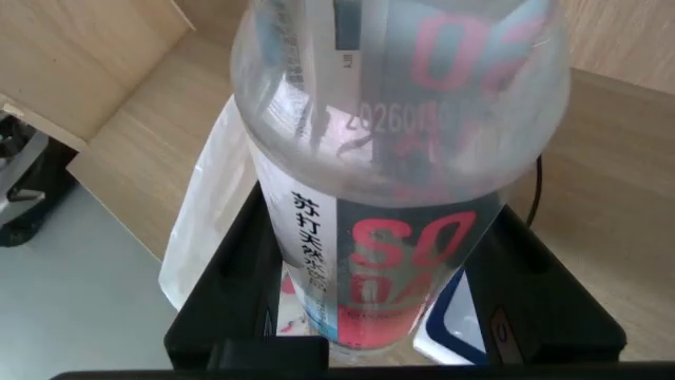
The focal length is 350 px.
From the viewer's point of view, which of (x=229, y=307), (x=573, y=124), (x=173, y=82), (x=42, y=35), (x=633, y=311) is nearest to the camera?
(x=229, y=307)

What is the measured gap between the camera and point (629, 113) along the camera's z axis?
36.6 cm

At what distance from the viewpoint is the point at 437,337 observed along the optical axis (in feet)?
0.902

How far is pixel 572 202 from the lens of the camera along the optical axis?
346 mm

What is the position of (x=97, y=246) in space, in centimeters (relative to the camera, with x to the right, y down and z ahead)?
(-101.0, 24.5, 145.1)

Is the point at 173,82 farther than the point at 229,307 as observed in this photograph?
Yes

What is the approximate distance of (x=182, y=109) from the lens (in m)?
0.561

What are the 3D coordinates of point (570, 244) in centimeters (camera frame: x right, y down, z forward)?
(22.7, 5.4, 33.1)

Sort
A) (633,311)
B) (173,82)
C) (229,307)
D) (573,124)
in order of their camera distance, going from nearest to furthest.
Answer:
(229,307)
(633,311)
(573,124)
(173,82)

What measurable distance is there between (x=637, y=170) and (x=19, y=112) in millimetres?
800

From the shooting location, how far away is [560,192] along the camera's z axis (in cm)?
35.3

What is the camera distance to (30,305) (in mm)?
1402

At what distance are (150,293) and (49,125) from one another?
92.4 cm

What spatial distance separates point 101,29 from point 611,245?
73.2 cm

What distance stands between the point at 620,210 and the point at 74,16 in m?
0.742

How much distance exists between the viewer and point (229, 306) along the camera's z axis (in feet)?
0.235

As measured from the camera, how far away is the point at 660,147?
344mm

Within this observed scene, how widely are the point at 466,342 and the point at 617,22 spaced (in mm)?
344

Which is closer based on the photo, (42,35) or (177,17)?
(42,35)

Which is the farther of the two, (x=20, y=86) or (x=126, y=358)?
(x=126, y=358)

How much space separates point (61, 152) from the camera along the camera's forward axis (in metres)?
1.470

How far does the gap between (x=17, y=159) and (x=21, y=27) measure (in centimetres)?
130.8

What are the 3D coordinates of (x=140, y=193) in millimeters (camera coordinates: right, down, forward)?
(-286, 7, 504)
